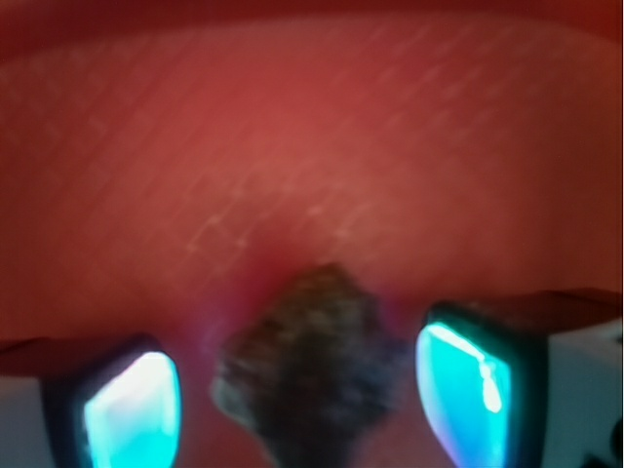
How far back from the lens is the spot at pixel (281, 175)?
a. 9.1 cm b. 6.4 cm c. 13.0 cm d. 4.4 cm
a

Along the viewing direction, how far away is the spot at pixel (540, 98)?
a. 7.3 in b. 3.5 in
b

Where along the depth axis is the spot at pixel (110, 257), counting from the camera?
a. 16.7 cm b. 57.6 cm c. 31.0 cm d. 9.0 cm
d

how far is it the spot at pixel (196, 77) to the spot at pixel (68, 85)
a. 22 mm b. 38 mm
b

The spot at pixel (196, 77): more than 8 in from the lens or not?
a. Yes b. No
b

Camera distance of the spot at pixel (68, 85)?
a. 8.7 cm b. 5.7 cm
a

